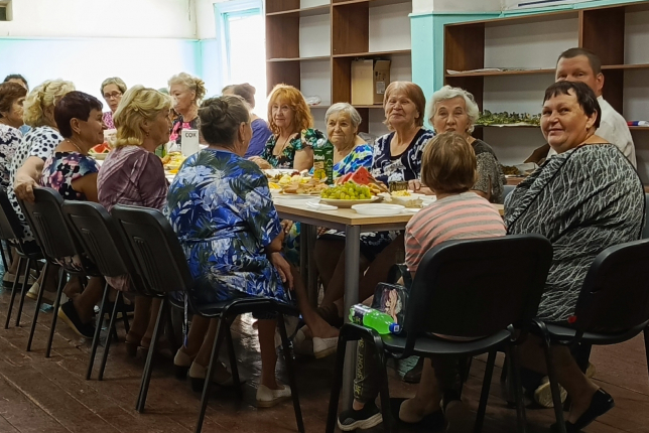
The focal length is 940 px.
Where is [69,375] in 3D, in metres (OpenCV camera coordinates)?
(-1.15, 0.72, 4.23)

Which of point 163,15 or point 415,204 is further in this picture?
point 163,15

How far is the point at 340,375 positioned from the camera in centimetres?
301

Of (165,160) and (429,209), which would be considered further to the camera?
(165,160)

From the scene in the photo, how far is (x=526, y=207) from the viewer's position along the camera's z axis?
3.26 metres

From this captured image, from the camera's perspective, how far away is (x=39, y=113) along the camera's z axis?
5436 millimetres

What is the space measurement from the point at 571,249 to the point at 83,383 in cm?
219

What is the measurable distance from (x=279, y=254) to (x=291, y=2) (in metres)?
6.56

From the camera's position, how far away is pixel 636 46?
6.10m

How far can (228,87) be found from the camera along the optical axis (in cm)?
723

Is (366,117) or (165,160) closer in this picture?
(165,160)

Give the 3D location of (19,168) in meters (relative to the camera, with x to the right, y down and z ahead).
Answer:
(-1.62, -0.25, 4.97)

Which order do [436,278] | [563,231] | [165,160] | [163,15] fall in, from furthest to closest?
[163,15], [165,160], [563,231], [436,278]

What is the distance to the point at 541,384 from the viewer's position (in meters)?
3.73

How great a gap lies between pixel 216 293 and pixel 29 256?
1792 mm

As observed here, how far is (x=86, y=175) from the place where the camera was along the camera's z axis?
4.44 meters

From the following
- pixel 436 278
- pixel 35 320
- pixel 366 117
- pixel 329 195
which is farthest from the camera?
pixel 366 117

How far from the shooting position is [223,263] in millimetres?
3484

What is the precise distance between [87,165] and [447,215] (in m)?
2.09

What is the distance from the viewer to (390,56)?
8586 mm

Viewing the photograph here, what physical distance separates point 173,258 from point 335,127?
201cm

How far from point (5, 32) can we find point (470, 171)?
9306 mm

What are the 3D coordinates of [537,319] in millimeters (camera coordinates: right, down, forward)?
(700, 339, 3121)
